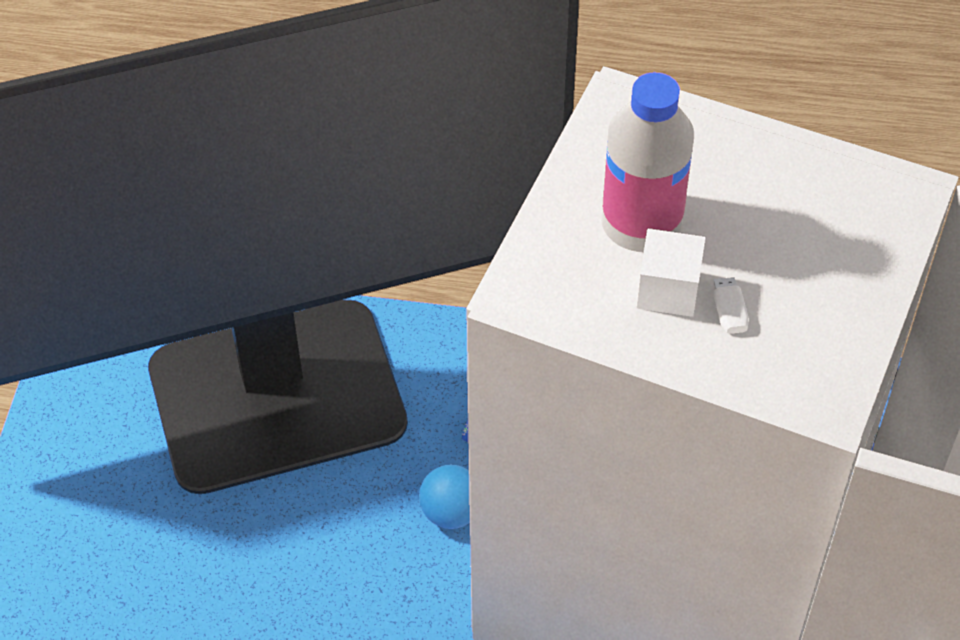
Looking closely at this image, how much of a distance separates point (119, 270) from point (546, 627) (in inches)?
17.99

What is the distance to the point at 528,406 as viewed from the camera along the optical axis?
126.4 cm

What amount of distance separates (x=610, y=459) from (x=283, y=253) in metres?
0.420

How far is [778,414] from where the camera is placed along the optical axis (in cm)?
116.4

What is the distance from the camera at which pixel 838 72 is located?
286.5 cm

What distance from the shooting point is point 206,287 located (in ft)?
5.161

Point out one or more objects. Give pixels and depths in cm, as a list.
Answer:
- bottle (647,163): 116.8 cm
- ball (446,496): 161.6 cm

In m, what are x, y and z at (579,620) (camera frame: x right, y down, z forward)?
(0.080, 0.241, 1.482)

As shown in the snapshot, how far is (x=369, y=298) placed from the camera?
5.931ft

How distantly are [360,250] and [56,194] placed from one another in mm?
284

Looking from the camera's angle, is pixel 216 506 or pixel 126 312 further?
pixel 216 506

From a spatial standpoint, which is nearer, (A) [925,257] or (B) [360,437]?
(A) [925,257]

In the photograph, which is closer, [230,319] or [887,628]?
[887,628]

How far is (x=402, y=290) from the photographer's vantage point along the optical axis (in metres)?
2.622

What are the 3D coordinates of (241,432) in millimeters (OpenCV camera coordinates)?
(-220, 104, 1706)

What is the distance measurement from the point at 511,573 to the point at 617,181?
403 mm

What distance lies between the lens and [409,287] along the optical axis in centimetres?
262.5

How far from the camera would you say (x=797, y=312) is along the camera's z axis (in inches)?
47.69
